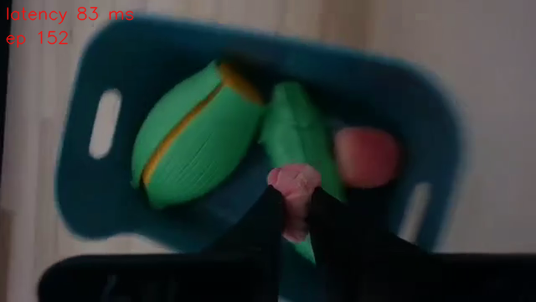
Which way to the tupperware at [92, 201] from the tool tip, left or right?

left

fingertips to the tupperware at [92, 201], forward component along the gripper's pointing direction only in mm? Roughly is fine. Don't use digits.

twenty-one millimetres

